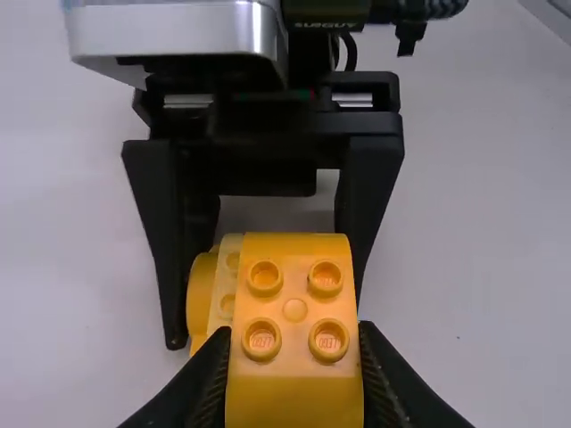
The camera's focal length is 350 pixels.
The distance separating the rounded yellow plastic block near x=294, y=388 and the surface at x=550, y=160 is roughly 23.0 cm.
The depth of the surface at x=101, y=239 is 18.2 cm.
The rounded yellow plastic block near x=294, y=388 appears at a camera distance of 8.2 cm.
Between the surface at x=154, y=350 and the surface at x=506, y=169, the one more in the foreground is the surface at x=154, y=350.
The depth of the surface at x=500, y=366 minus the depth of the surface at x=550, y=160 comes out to -8.1 cm.
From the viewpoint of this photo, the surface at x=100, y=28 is 7.5 cm away.
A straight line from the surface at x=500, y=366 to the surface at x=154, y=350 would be 14.4 cm long.
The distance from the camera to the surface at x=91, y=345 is 14.7 cm.
